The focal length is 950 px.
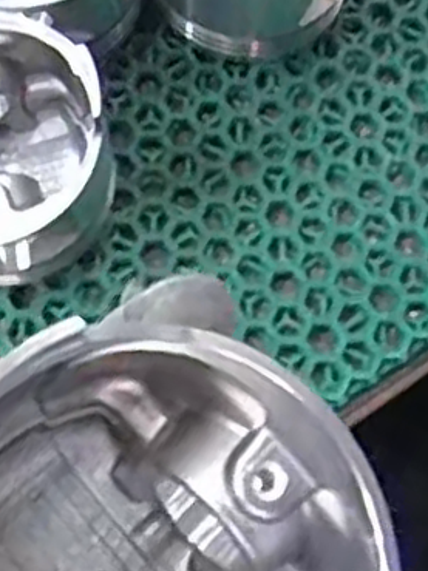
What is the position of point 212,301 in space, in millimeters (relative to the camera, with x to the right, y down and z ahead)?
(0, 3, 176)

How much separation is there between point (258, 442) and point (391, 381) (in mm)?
165

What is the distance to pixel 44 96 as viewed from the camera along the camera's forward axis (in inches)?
11.67

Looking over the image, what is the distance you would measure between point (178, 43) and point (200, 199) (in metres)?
0.056

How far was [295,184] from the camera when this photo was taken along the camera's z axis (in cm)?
31.2

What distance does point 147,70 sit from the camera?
0.321 meters

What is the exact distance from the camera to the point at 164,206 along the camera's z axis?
1.016 feet

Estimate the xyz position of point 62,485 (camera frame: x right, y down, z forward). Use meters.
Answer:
(-0.027, 0.035, 0.170)

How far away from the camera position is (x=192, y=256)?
1.002 ft

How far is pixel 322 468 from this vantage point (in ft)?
0.469

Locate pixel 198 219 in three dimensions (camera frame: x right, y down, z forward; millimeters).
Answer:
(-5, -22, 309)

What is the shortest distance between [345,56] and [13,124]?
115 mm

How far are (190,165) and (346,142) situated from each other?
53mm

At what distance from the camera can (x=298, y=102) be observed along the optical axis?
0.321 meters

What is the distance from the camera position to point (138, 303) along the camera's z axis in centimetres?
17.5

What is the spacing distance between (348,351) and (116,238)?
0.269ft

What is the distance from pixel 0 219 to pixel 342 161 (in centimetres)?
11.7

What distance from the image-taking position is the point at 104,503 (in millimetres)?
172
